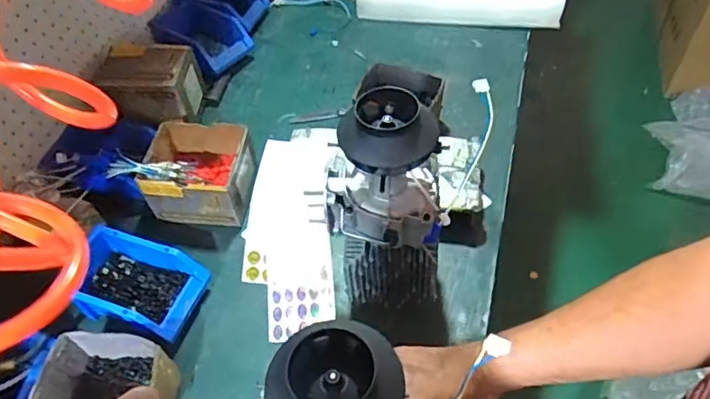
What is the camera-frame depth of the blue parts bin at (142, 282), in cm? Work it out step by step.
Opposite edges: (88, 241), (210, 278)
Real size across the line of sight ≈ 18.2 cm
Apparent size = √((210 - 88)² + (278 - 241)²) = 127 px
Focal length ≈ 560 px
Depth = focal length × real size / apparent size = 560 × 18.2 / 127 = 80.3 cm
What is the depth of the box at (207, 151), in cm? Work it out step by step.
Opposite edges: (137, 177), (253, 176)
Real size across the line of sight ≈ 18.9 cm
Apparent size = √((253 - 137)² + (177 - 176)²) = 116 px
Depth = focal length × real size / apparent size = 560 × 18.9 / 116 = 91.2 cm
